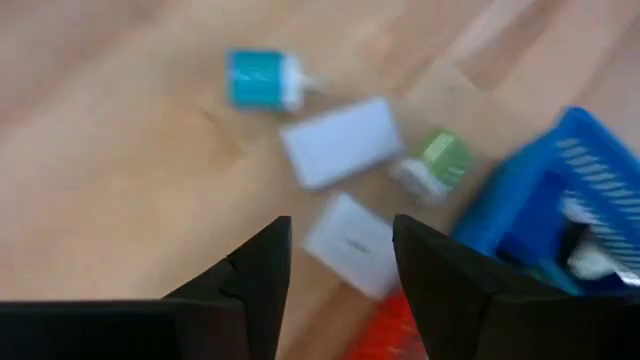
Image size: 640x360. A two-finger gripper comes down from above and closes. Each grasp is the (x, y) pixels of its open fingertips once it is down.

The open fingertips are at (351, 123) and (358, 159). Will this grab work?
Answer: No

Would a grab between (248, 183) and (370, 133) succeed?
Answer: No

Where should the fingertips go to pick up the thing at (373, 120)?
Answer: [[281, 172], [397, 123]]

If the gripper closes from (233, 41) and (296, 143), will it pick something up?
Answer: Yes

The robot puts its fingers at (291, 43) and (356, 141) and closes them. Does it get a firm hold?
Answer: No

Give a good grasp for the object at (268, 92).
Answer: [[220, 89], [307, 88]]

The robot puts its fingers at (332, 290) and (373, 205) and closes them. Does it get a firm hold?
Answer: Yes

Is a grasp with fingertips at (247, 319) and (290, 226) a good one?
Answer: No

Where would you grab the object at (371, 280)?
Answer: [[321, 289], [381, 203]]

